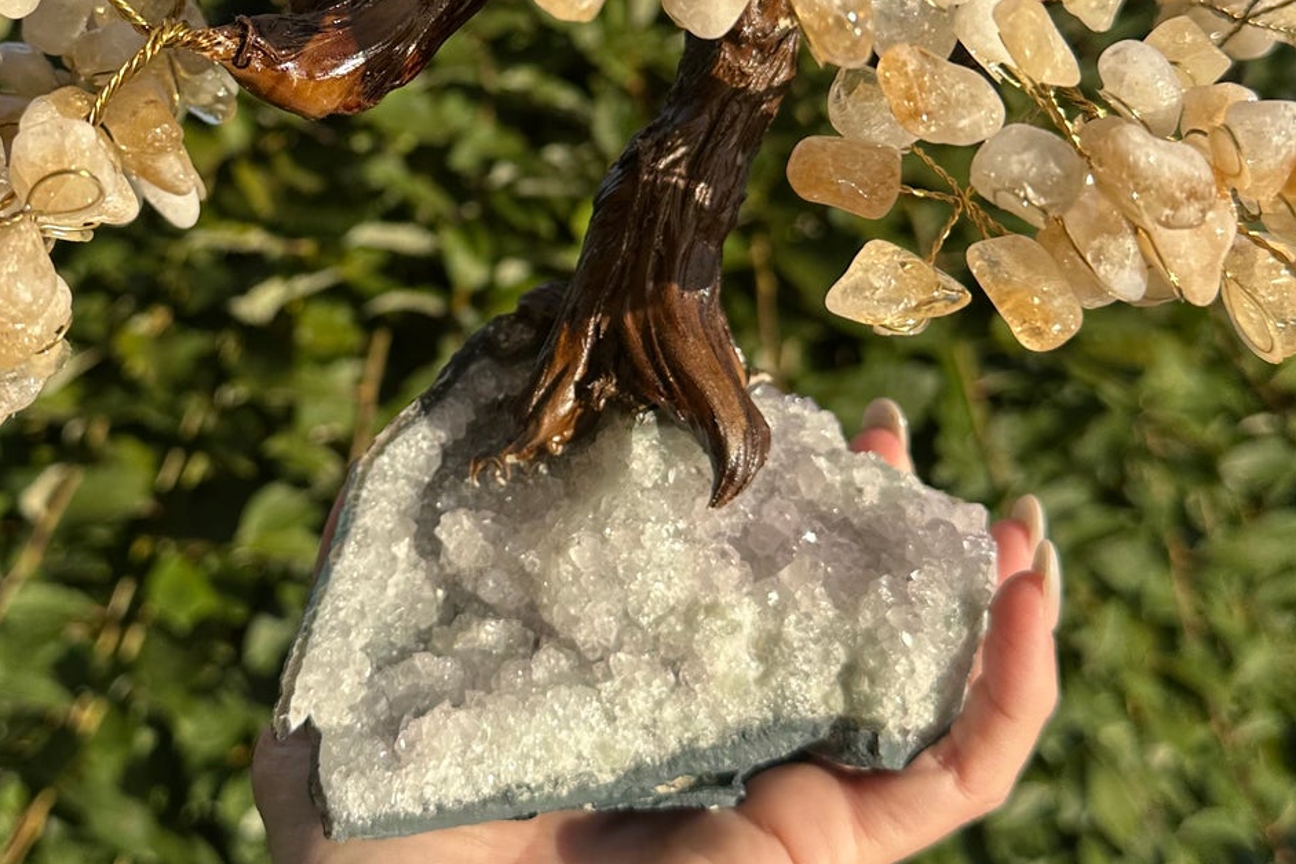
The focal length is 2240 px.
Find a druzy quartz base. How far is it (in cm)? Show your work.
Location: (621, 615)
Opposite edges: (298, 641), (993, 582)
Apparent span = sqrt((993 - 298)**2 + (641 - 582)**2) = 697 px
Real span ~ 12.4 cm
Distance from the camera = focal length * real span / apparent span = 2240 * 12.4 / 697 = 39.9 cm
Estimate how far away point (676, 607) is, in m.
0.395
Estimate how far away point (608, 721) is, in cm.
38.2
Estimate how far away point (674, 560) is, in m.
0.396
